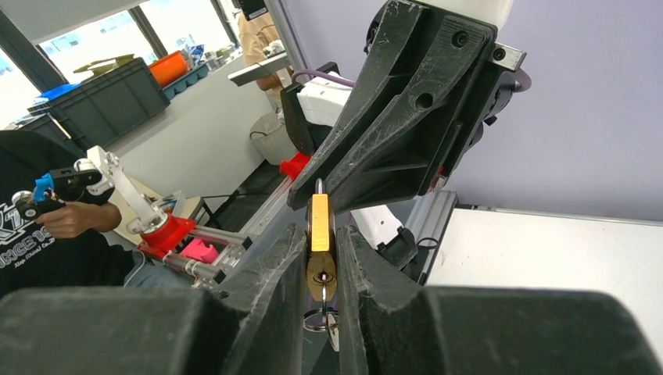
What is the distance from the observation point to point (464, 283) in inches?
25.32

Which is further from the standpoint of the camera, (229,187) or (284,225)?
(229,187)

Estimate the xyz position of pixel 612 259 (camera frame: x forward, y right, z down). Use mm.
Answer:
(577, 492, 128)

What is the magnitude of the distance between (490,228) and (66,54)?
2.523 meters

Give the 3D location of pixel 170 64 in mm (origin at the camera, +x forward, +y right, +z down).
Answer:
(2281, -1081, -827)

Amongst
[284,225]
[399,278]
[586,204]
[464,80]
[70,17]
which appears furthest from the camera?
[70,17]

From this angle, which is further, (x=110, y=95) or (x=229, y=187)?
(x=229, y=187)

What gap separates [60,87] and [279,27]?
1.756 metres

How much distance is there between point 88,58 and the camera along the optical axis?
214.1 cm

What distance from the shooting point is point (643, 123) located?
555 mm

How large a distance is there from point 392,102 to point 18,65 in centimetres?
246.5

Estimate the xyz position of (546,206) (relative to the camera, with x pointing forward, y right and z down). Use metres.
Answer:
(0.742, 0.483, 0.046)

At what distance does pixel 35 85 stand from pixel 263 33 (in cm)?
145.8

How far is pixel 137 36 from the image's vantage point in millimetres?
2382

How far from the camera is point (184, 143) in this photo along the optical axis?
92.19 inches

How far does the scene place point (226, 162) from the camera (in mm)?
2634

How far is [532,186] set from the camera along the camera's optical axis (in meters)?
0.728

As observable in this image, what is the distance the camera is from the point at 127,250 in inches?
43.50

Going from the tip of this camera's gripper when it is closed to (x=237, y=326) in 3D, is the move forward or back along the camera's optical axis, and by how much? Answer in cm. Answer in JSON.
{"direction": "back", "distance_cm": 11.1}

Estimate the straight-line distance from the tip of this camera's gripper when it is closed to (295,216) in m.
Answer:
0.845

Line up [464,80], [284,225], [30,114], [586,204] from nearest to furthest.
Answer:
[464,80], [586,204], [284,225], [30,114]

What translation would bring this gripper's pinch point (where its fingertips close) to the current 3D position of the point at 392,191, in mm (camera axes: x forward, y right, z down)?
(47, 40, -15)

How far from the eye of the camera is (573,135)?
0.619 metres

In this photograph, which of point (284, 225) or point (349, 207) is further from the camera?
point (284, 225)

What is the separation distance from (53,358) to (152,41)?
292.8cm

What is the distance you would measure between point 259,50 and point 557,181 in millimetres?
1203

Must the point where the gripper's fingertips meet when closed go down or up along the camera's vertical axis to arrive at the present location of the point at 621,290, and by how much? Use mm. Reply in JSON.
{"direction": "down", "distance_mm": 150}
